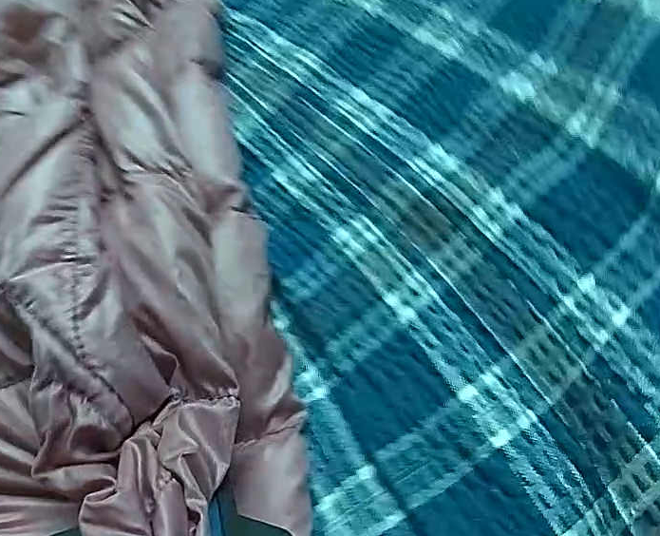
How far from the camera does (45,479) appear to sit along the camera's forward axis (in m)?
0.110

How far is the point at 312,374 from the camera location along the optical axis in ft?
0.487

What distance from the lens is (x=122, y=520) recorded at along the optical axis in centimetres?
9.2

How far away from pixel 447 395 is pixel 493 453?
18 mm

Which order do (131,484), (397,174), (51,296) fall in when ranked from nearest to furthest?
1. (131,484)
2. (51,296)
3. (397,174)

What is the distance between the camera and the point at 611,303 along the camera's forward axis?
120 mm

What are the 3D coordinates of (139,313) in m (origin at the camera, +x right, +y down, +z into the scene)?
(-0.042, 0.010, 0.124)

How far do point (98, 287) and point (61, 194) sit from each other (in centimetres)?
3.7

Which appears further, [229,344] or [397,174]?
[397,174]

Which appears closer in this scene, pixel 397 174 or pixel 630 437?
pixel 630 437

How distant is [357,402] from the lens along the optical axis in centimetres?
14.0

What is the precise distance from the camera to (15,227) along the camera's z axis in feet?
0.448

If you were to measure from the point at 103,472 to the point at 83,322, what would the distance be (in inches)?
1.31

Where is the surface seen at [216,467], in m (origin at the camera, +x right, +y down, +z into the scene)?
(-0.021, 0.039, 0.108)

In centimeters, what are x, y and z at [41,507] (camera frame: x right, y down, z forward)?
(-6.2, 5.2, 10.9)

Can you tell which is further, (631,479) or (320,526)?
(320,526)

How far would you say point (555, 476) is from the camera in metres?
0.109

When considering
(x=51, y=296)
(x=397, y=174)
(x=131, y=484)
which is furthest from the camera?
(x=397, y=174)

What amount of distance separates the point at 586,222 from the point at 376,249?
0.058 m

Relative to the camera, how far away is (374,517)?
122 mm

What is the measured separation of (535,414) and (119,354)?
90 mm

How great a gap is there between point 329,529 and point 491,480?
0.039 metres

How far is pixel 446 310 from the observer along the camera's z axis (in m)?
0.141
